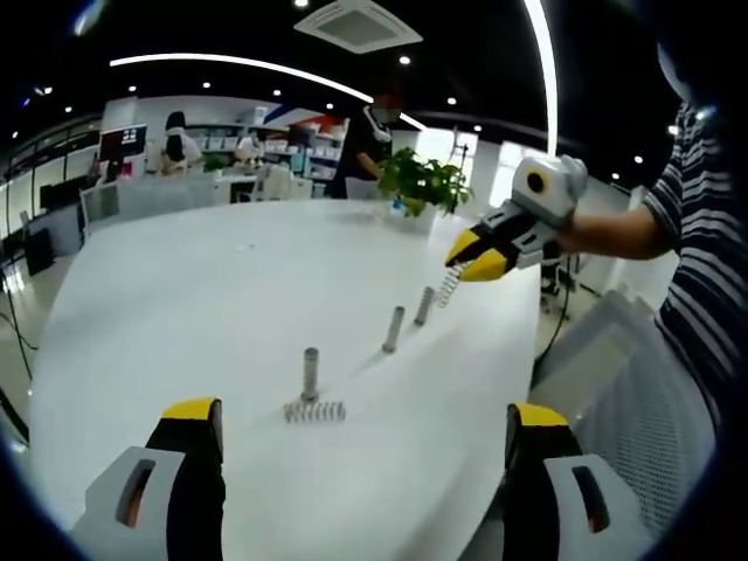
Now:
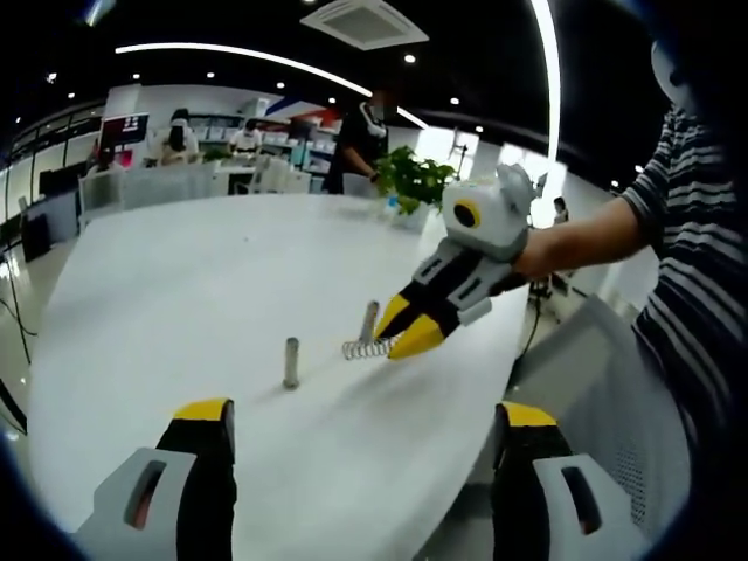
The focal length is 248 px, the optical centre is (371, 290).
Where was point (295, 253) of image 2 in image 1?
[303, 259]
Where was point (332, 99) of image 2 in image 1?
[330, 105]
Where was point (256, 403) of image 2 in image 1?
[274, 420]
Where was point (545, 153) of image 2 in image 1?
[544, 149]
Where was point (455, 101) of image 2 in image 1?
[452, 101]
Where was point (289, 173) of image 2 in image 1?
[290, 180]
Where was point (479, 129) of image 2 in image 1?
[478, 128]
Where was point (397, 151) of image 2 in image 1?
[400, 153]
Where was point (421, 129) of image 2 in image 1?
[419, 130]
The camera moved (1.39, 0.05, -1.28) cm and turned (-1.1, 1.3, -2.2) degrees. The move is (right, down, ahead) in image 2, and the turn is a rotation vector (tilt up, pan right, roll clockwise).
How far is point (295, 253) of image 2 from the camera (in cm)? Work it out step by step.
Match in image 1: (303, 259)
Lens distortion: small
Without the rotation = (303, 259) rotated by (1.1, -1.3, 2.2) degrees = (298, 251)
Parallax in x = 298 - 295 = 3 px, too small to triangulate
Estimated depth ≈ 51.4 cm
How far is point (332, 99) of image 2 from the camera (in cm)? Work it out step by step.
Match in image 1: (330, 105)
Lens distortion: too large to triangulate
Estimated depth ≈ 437.5 cm
